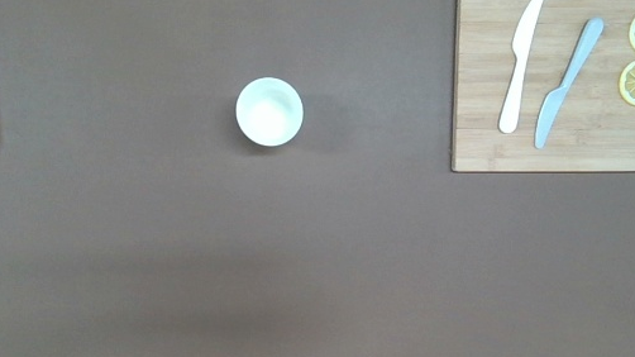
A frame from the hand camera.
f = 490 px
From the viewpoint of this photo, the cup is 0.570 m away.
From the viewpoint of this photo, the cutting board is 0.646 m away.
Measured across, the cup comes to 0.078 m.
